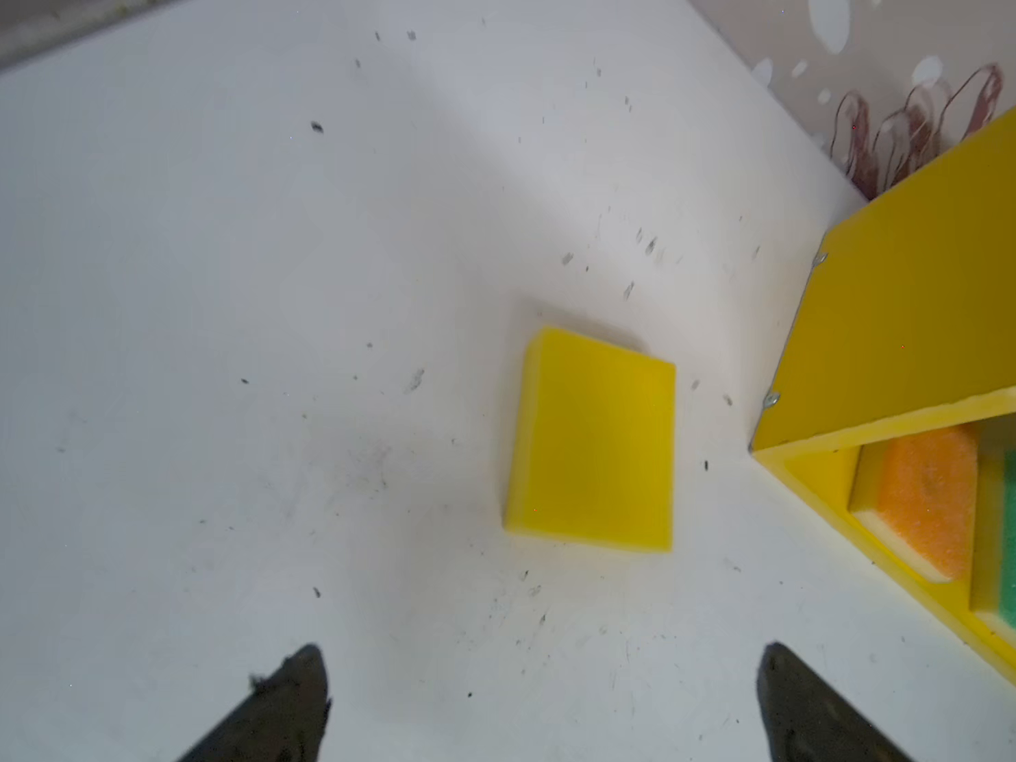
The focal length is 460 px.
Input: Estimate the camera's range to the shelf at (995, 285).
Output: approx. 19.2 centimetres
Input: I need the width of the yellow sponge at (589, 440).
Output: approx. 7.4 centimetres
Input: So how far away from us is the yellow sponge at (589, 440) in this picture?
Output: approx. 20.1 centimetres
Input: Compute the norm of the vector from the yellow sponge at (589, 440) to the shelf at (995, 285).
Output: approx. 17.9 centimetres
